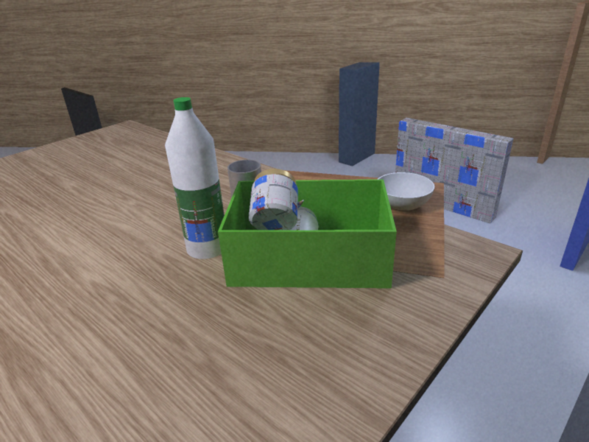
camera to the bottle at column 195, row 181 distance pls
about 80.3 centimetres
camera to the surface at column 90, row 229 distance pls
about 101.3 centimetres
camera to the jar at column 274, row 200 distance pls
about 76.6 centimetres
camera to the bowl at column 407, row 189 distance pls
about 107.8 centimetres
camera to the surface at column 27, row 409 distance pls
about 60.3 centimetres
